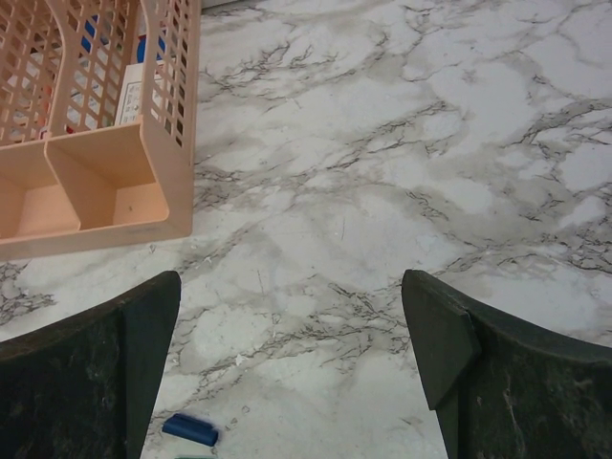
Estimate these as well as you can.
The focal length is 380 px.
[request] depth from camera for pixel (487, 332)
[centimeters] No need to be exact. Format: JSON
[reply] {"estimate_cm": 8}
[request] In this picture, how far from the camera is pixel (104, 69) in centimeters? No need to be exact. Format: JSON
[reply] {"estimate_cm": 38}
[request] I want to know how far pixel (415, 223) is from the camera. [centimeters] No need to be exact. Format: JSON
[reply] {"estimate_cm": 31}
[request] How far is pixel (104, 69) away from pixel (415, 223) in centimeters? No need to be exact. Format: JSON
[reply] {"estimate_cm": 34}
[request] how far away is pixel (518, 228) from the camera in this shot
[centimeters] No need to be exact. Format: JSON
[reply] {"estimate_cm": 30}
